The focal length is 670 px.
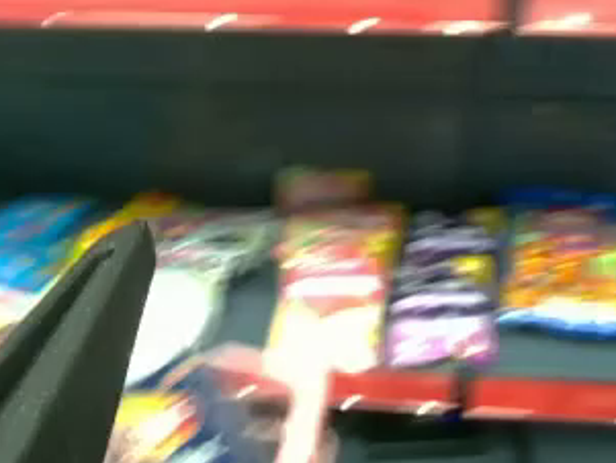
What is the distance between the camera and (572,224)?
80.9 centimetres

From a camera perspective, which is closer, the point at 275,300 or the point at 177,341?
the point at 177,341

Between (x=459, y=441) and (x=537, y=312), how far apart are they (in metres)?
0.421

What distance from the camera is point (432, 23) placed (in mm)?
451

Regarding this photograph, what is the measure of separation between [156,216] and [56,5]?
0.442 m

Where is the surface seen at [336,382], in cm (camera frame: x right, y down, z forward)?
(3.2, 16.3, 71.0)

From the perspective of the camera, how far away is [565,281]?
73.7 centimetres

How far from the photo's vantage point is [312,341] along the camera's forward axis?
28.87 inches

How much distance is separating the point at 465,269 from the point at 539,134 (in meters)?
0.202

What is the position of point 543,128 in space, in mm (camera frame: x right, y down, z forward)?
(297, -129, 826)

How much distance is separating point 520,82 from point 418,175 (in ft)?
0.590

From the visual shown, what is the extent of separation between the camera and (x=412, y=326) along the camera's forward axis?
2.389 feet

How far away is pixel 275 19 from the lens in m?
0.471

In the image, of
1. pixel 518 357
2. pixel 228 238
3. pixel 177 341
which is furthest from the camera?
pixel 228 238

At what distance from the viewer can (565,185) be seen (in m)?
0.868

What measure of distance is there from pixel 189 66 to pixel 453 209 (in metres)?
0.392

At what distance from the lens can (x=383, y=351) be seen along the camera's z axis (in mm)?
718

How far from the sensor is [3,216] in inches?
36.92

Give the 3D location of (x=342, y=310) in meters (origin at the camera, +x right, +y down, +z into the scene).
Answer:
(0.041, 0.090, 0.749)

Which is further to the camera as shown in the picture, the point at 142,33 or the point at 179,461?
the point at 142,33

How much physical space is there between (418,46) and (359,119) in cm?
12.2

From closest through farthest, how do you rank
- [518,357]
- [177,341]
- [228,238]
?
[177,341]
[518,357]
[228,238]

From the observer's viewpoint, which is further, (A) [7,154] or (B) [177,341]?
(A) [7,154]
